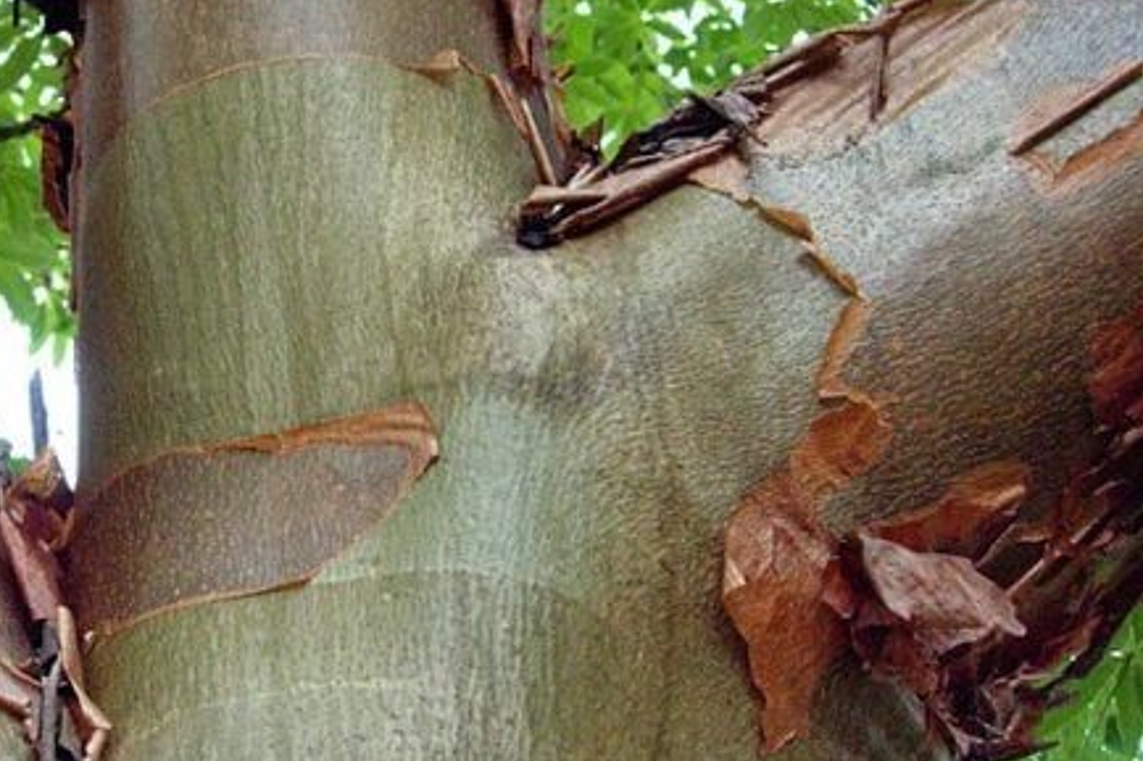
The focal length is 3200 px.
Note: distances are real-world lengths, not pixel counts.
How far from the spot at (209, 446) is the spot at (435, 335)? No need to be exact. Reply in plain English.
Close to 0.1 meters.
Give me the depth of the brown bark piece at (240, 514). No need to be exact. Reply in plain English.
Depth: 1.2 meters.
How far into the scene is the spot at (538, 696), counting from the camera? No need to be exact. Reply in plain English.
I'd estimate 1.2 meters.
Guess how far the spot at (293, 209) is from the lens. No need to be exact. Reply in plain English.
1.3 meters from the camera.
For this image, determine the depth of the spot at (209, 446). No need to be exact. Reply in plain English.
I'd say 1.3 meters.
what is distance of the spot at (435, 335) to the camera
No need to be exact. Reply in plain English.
1.3 meters from the camera.
